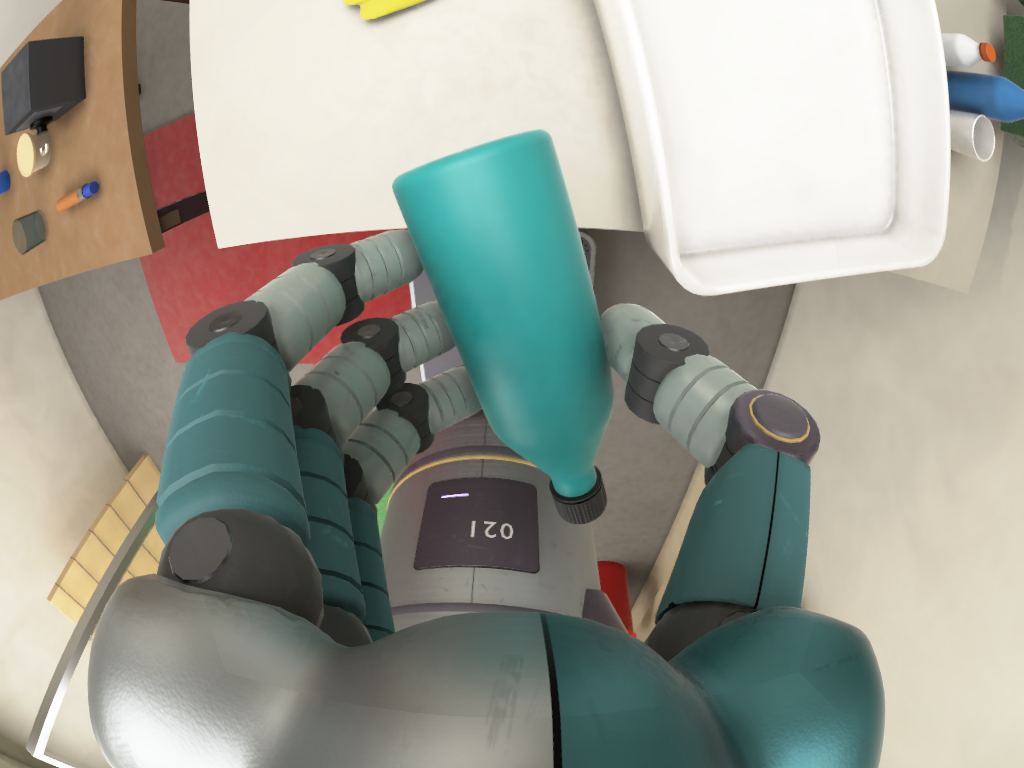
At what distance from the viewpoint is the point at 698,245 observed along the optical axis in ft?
1.66

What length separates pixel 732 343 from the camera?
156.0cm

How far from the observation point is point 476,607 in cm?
40.4

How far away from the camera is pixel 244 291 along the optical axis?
1515mm

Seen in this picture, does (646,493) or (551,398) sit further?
(646,493)

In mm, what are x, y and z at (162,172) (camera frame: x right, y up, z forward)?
(-1462, 885, 1193)

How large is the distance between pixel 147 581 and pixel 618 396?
1.77 m

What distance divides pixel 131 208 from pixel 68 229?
0.28 metres

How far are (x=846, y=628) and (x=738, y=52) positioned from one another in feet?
1.91

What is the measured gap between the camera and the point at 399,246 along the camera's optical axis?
0.16m

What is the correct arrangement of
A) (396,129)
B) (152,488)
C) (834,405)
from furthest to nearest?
1. (152,488)
2. (834,405)
3. (396,129)

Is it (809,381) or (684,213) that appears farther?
(809,381)

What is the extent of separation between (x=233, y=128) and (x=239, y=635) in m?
0.68

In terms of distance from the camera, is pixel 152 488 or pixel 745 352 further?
pixel 152 488

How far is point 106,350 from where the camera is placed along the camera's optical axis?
5.761 ft

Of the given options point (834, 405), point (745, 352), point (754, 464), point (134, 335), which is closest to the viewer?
point (754, 464)

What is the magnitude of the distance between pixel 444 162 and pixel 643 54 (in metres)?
0.32

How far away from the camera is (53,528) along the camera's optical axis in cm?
158.6

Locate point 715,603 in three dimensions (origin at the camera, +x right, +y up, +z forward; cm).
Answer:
(4.5, -4.9, 7.8)

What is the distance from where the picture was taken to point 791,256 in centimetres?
44.6

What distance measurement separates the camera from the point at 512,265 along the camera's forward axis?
0.469 feet

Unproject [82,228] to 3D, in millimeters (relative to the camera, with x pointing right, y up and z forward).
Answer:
(-915, 331, 526)

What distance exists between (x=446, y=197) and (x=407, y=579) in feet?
1.46
